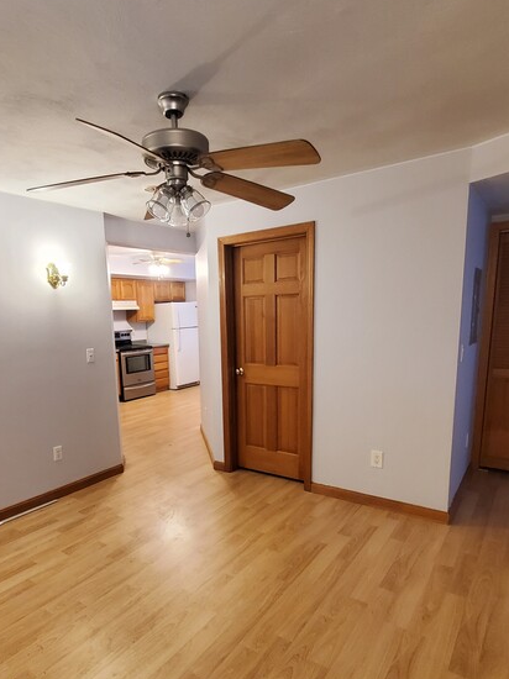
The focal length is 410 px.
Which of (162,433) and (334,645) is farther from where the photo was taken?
(162,433)

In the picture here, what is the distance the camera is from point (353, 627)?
182 centimetres

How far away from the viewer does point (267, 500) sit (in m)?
3.17

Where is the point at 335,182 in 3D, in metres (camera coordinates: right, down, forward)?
(0.56, -1.07, 3.17)

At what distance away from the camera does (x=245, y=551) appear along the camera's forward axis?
2457 millimetres

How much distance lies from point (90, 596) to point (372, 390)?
2.26 meters

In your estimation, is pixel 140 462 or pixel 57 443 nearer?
pixel 57 443

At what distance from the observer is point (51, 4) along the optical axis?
52.6 inches

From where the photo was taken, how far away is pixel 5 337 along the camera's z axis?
2.97 metres

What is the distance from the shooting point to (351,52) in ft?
5.42

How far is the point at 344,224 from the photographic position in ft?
10.3

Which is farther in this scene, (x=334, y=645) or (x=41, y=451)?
(x=41, y=451)

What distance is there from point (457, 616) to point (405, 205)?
2420 mm

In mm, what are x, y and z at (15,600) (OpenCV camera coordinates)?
(-1301, 1425, 1980)

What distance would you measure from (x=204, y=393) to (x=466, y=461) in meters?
2.66

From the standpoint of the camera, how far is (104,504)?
313cm

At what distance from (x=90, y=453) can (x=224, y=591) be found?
2003 millimetres

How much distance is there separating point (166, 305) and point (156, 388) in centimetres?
156

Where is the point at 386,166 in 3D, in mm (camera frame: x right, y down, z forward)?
(845, -1091, 2967)

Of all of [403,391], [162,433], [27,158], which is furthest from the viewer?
[162,433]

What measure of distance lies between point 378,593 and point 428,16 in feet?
7.97

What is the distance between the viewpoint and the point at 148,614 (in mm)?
1885

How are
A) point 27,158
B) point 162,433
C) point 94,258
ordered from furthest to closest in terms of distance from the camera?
point 162,433 > point 94,258 > point 27,158
